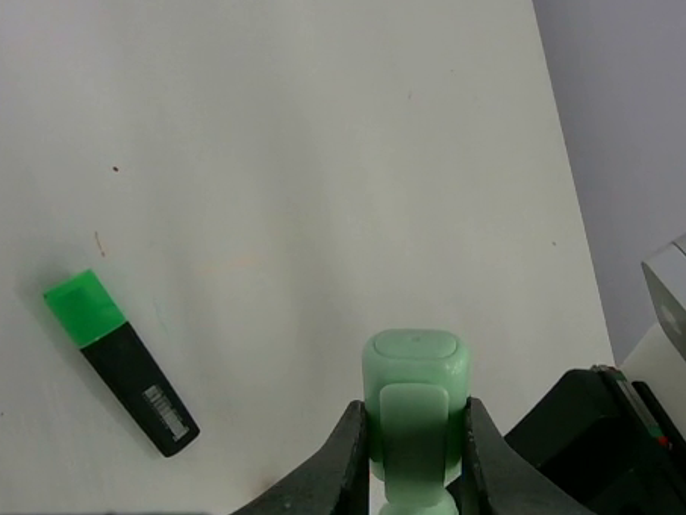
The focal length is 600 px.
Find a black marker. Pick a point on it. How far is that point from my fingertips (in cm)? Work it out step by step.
Where the fingertips would meet: at (415, 413), depth: about 14.9 cm
Black marker: at (77, 302), depth: about 29.1 cm
Forward = object depth - fingertip depth = 29.1 - 14.9 = 14.2 cm
Right of the fingertips: about -16.8 cm
Down from the fingertips: about -3.7 cm
Straight-line distance = sqrt(forward^2 + right^2 + down^2) = sqrt(14.2^2 + (-16.8)^2 + (-3.7)^2) = 22.3 cm
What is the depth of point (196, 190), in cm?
36.1
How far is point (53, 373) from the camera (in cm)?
29.0
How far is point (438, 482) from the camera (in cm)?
14.0
